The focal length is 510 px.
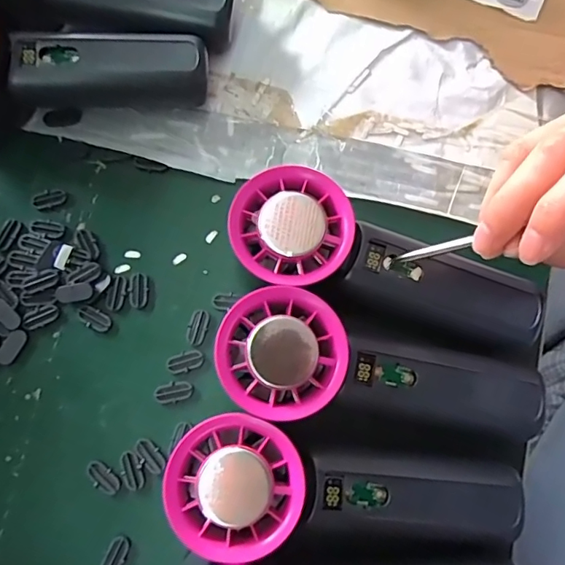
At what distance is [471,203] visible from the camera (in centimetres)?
29.3

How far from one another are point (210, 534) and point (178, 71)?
0.228 m

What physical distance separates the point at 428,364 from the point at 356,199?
0.339ft

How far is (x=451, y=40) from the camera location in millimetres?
312

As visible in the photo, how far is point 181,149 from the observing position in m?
0.296

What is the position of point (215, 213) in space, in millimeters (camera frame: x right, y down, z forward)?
(-38, -39, 290)

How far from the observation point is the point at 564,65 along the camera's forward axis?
30.7 centimetres

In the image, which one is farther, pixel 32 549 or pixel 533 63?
pixel 533 63

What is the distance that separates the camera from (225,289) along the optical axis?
10.99 inches

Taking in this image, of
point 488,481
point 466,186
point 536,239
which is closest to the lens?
point 536,239

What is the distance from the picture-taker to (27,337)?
0.273m

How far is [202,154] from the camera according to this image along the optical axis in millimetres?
296

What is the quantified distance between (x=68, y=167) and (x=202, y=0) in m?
0.121

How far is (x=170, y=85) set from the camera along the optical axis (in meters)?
0.280

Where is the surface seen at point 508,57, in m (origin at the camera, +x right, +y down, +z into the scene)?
(0.137, -0.136, 0.309)

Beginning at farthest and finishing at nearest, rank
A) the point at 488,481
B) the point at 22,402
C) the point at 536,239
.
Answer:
the point at 22,402
the point at 488,481
the point at 536,239

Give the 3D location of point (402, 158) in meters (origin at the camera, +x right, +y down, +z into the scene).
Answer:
(0.070, -0.072, 0.297)

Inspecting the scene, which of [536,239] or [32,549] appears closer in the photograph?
[536,239]

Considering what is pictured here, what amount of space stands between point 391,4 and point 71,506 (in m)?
0.337

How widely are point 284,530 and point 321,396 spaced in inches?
2.18

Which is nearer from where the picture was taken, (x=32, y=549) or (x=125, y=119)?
(x=32, y=549)

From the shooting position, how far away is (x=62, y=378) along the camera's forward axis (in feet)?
0.890

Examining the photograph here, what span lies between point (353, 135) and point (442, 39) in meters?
0.085
